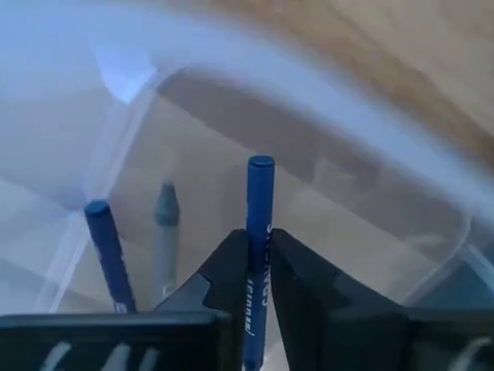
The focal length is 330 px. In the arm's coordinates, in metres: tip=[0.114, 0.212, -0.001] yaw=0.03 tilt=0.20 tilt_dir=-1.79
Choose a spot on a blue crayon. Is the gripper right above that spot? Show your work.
Blue crayon: at (258, 223)
Where the gripper would land: (260, 226)
Error right in the image ≈ -0.003 m
Error up in the image ≈ 0.014 m
Image right, in the arm's axes = (cos(yaw), sin(yaw)) = (cos(0.03), sin(0.03)) = (1.000, 0.030)
Image up, in the arm's axes = (-sin(yaw), cos(yaw)) = (-0.030, 1.000)
Move = error right × image right + error up × image up = -0.003 × (1.000, 0.030) + 0.014 × (-0.030, 1.000) = (-0.003, 0.014) m
Target = tip + move = (0.114, 0.212) + (-0.003, 0.014) = (0.111, 0.226) m
Length of the move = √((-0.003)² + 0.014²) = 0.014 m
Lined up (within 0.02 m)? 0.014 < 0.02, so yes
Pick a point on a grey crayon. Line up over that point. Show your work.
Grey crayon: at (164, 232)
Where the gripper would land: (260, 226)
Error right in the image ≈ -0.034 m
Error up in the image ≈ -0.003 m
Image right, in the arm's axes = (cos(yaw), sin(yaw)) = (cos(0.03), sin(0.03)) = (1.000, 0.030)
Image up, in the arm's axes = (-sin(yaw), cos(yaw)) = (-0.030, 1.000)
Move = error right × image right + error up × image up = -0.034 × (1.000, 0.030) + (-0.003) × (-0.030, 1.000) = (-0.034, -0.004) m
Target = tip + move = (0.114, 0.212) + (-0.034, -0.004) = (0.080, 0.208) m
Length of the move = √((-0.034)² + (-0.004)²) = 0.034 m
Lined up already (within 0.02 m)? 0.034 ≥ 0.02, so no
